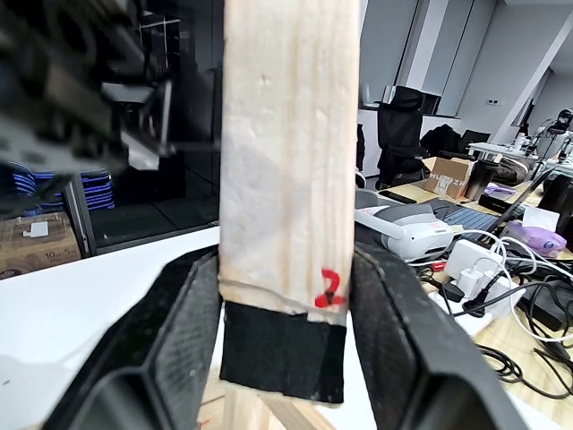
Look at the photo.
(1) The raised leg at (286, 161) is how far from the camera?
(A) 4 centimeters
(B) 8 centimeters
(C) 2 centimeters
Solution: B
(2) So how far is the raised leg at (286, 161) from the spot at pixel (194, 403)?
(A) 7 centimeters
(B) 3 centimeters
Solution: A
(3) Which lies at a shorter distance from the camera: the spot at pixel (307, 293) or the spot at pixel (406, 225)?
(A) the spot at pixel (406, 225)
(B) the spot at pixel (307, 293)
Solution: B
